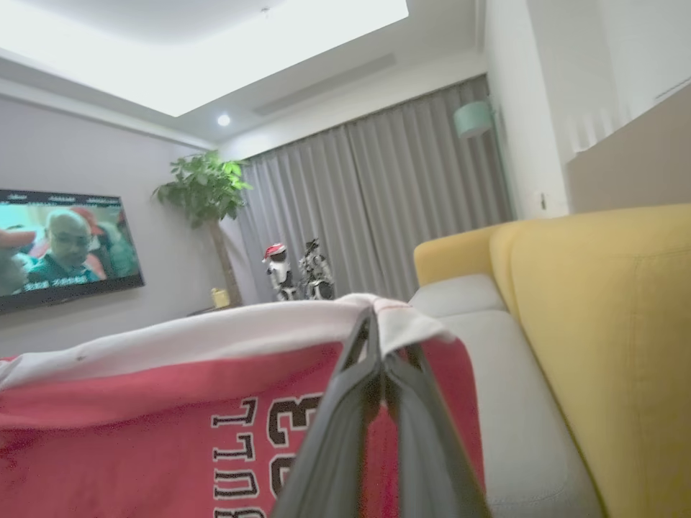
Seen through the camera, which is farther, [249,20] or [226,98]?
[226,98]

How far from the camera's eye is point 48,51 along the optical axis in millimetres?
2497

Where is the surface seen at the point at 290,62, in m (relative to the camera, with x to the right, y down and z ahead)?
(-0.449, -1.635, 3.131)

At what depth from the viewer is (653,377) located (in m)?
0.340

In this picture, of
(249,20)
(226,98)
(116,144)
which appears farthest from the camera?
(226,98)

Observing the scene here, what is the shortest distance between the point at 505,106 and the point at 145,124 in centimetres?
304.0

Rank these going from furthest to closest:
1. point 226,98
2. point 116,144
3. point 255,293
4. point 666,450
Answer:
point 255,293
point 226,98
point 116,144
point 666,450

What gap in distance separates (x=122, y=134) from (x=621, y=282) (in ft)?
12.030

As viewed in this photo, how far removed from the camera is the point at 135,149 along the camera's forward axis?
3.255 meters

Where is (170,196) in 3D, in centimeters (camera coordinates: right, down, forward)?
(-157.0, -55.4, 340.2)

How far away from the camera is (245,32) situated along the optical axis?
8.870 ft

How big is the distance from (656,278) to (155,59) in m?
3.344

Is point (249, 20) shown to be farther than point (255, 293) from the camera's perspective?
No

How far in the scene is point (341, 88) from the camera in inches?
146.70

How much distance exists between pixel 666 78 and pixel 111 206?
10.924ft

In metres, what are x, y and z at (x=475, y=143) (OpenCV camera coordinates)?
(1.256, -1.115, 3.413)

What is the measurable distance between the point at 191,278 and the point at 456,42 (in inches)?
127.98

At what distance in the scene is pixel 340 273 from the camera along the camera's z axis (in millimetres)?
3986

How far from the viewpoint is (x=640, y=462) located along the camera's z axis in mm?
355

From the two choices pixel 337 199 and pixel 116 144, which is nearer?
pixel 116 144

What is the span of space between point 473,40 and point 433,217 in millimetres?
1619

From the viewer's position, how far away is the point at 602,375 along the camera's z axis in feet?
1.263

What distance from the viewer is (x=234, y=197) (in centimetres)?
350.0
